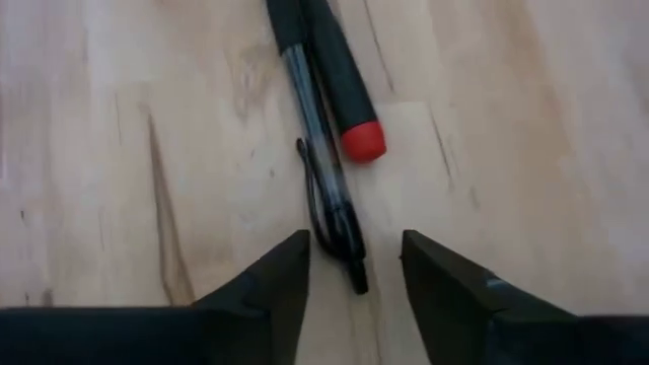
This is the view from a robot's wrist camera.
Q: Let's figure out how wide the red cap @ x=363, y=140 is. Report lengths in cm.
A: 1.4 centimeters.
